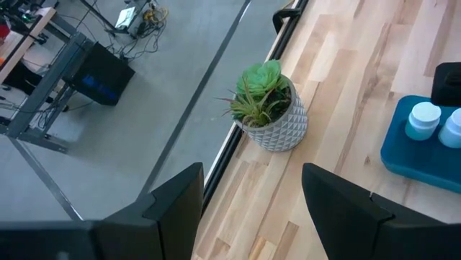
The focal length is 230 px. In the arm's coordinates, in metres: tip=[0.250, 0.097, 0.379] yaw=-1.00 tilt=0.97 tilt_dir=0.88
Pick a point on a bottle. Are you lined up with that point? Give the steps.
Bottle: pixel (423, 121)
Going straight down, the gripper lands at: (328, 249)
Offset right in the picture ≈ 0.183 m
Offset up in the picture ≈ 0.165 m
Picture right, in the arm's axes = (cos(yaw), sin(yaw)) = (cos(-1.00), sin(-1.00)) = (0.540, -0.841)
Picture up, in the arm's axes = (-sin(yaw), cos(yaw)) = (0.841, 0.540)
Move = offset right × picture right + offset up × picture up = 0.183 × (0.540, -0.841) + 0.165 × (0.841, 0.540) = (0.238, -0.065) m
Target = tip + move = (0.250, 0.097) + (0.238, -0.065) = (0.488, 0.032) m
Length of the move = √(0.238² + (-0.065)²) = 0.247 m
Lined up (within 0.02 m)? 0.247 ≥ 0.02, so no
